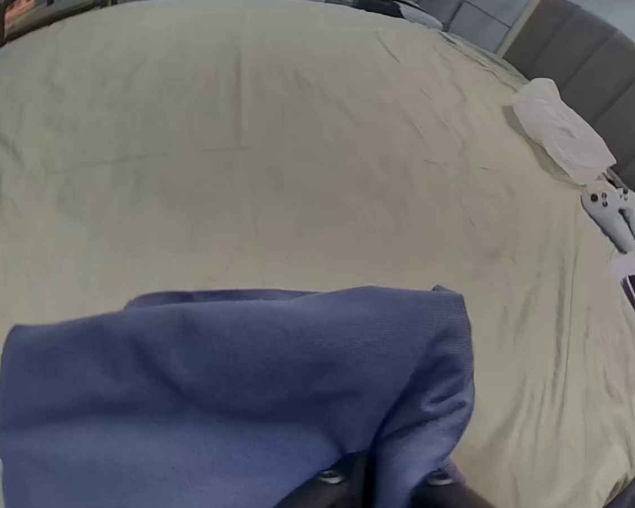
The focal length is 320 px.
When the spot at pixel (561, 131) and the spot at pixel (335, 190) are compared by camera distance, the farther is the spot at pixel (561, 131).
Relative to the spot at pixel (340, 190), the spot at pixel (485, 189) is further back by 6.0 cm.
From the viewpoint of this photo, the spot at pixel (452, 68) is 58.3 cm away.
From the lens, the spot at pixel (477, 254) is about 25.2 cm away.
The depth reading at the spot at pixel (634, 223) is 42.5 cm.
